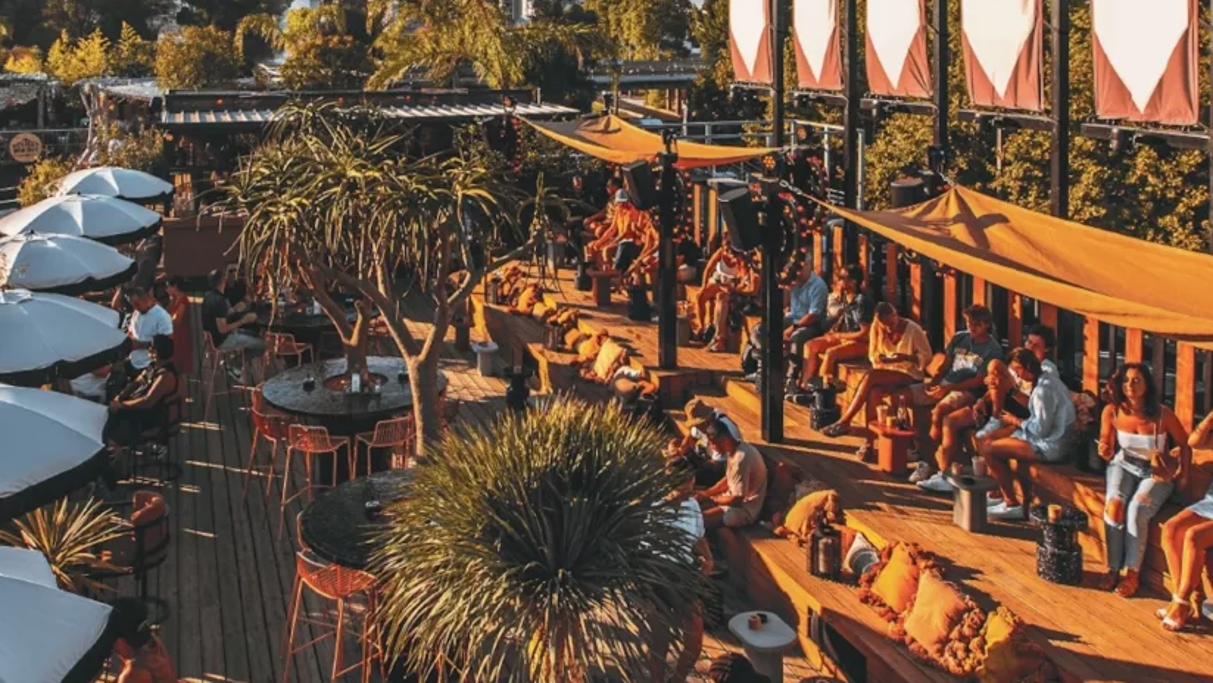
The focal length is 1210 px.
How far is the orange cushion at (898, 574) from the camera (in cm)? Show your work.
Opposite edges: (917, 548), (884, 606)
Real size ≈ 33.0 cm
Apparent size = √((917 − 884)² + (606 − 548)²) = 67 px
Distance = focal length × real size / apparent size = 1210 × 33.0 / 67 = 596.0 cm
